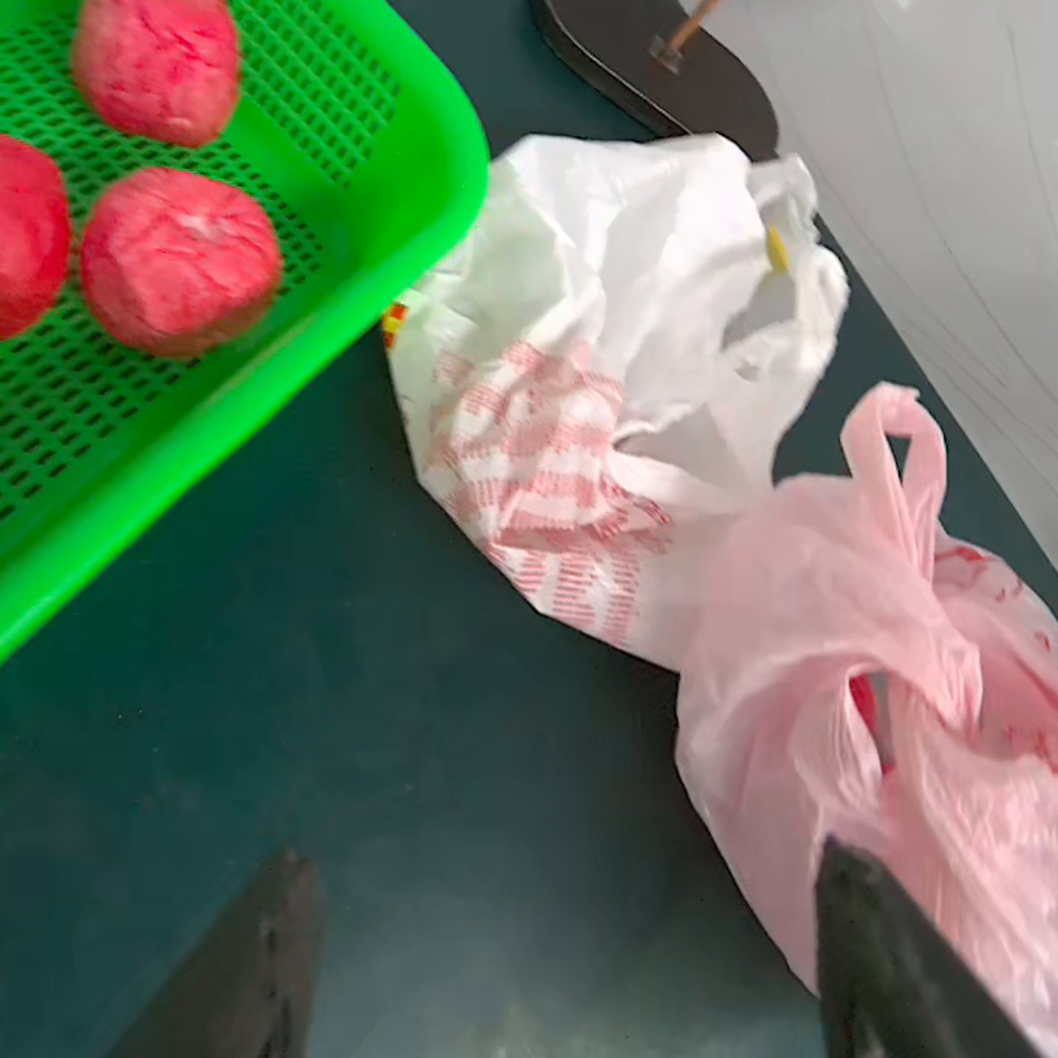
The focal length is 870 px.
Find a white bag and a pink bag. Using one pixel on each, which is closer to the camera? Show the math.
White bag: at (608, 352), depth ≈ 43.3 cm
Pink bag: at (850, 596), depth ≈ 33.0 cm
Comparison: 33.0 < 43.3
Closer to the camera: pink bag
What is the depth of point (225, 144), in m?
0.442
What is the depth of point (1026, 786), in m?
0.283
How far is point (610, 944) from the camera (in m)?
0.379
